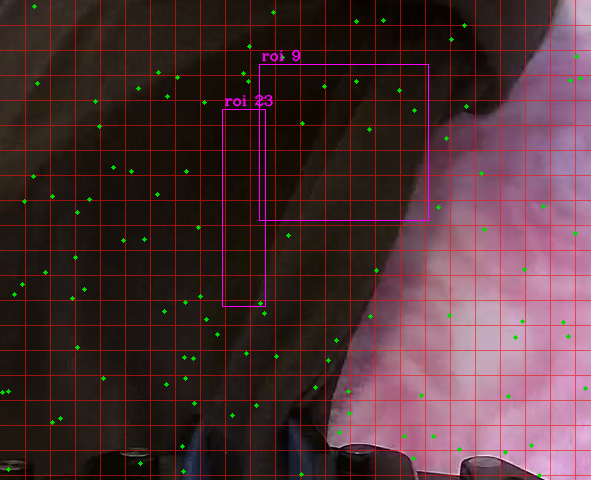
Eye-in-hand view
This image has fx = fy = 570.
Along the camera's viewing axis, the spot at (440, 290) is 18.2 cm out.
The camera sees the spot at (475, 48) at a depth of 20.7 cm.
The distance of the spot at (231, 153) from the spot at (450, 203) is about 8.1 cm.
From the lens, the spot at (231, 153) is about 20.8 cm away.
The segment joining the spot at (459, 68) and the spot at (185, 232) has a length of 11.8 cm.
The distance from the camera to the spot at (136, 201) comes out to 20.4 cm.
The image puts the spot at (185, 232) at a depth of 19.8 cm.
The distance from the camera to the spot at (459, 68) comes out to 20.1 cm.
